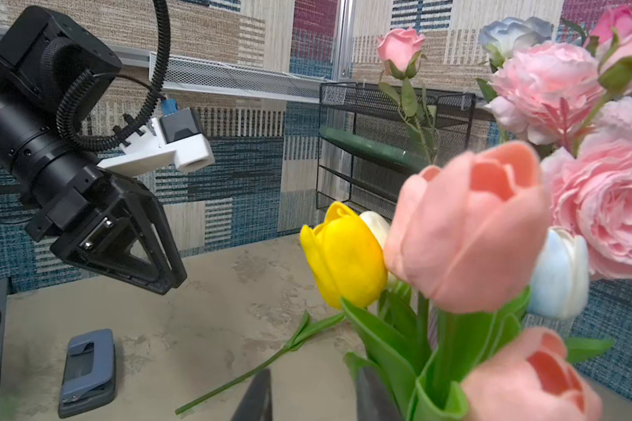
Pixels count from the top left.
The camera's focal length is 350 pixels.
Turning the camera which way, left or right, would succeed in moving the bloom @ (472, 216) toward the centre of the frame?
Right
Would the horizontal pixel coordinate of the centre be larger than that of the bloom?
No
